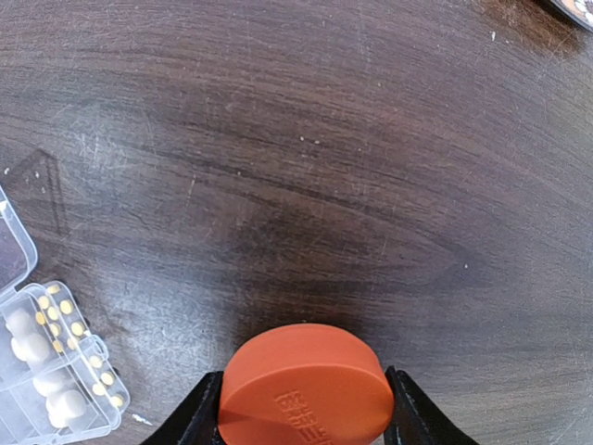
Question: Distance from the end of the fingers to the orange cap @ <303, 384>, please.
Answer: Approximately 2.7 centimetres.

